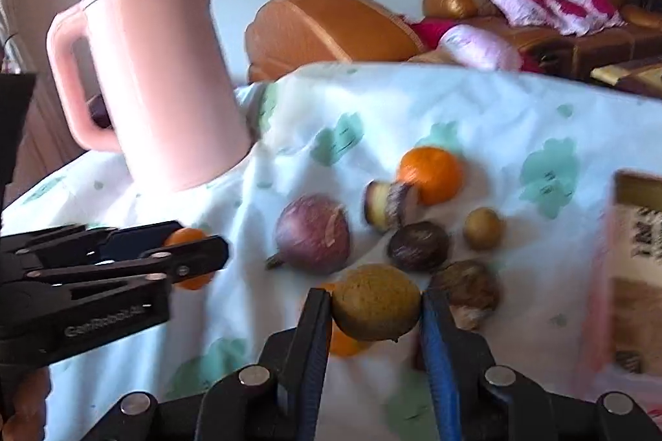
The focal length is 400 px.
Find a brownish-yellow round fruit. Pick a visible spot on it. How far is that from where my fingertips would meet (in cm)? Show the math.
Where the fingertips would meet: pixel (375, 307), depth ≈ 12.9 cm
Brownish-yellow round fruit: pixel (376, 302), depth ≈ 11.2 cm
Forward = object depth - fingertip depth = 11.2 - 12.9 = -1.7 cm
Right of the fingertips ≈ 0.0 cm
Down from the fingertips ≈ -0.6 cm
Total distance = sqrt(forward^2 + right^2 + down^2) = sqrt((-1.7)^2 + 0.0^2 + (-0.6)^2) = 1.8 cm
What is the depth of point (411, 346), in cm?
19.4
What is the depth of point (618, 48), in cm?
209.0
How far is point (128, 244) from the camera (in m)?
0.197
